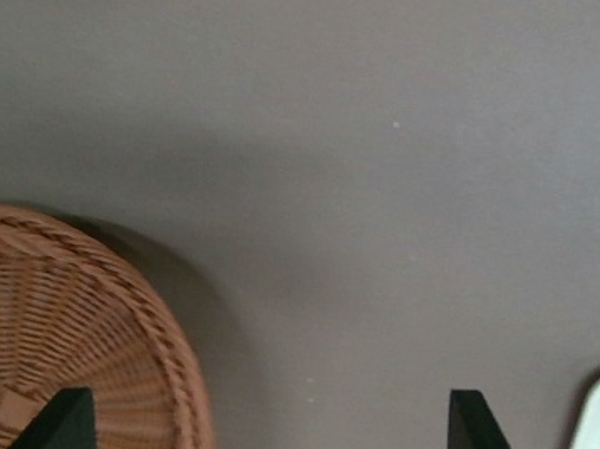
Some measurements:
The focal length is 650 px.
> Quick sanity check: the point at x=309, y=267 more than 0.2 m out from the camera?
yep
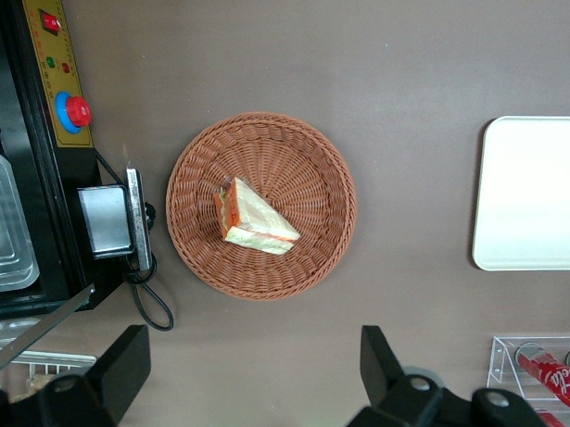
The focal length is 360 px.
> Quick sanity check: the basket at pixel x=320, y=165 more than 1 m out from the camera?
nope
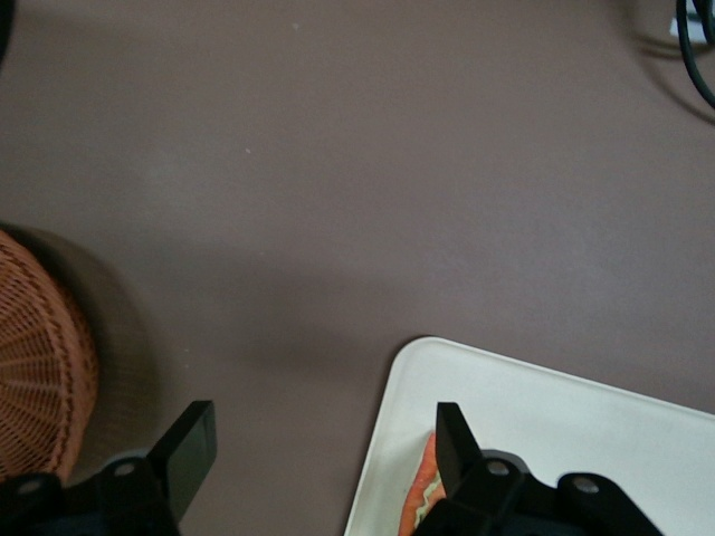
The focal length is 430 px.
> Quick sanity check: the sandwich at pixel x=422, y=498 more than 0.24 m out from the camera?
yep
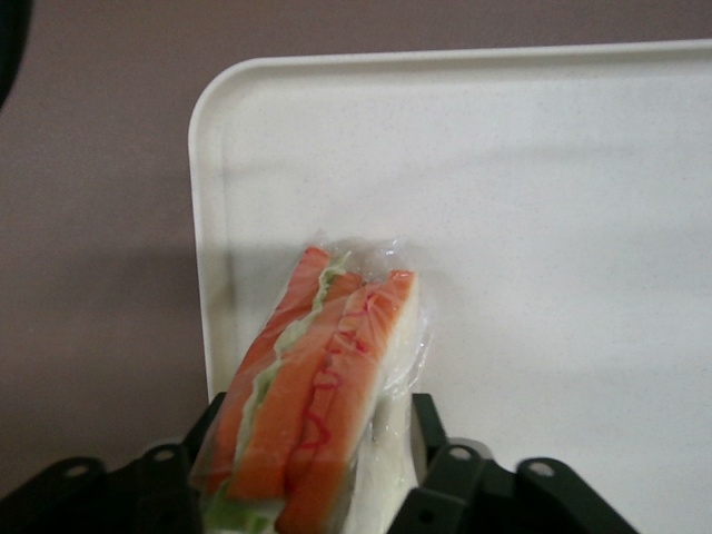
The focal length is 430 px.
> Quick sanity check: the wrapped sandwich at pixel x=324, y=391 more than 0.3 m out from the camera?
nope
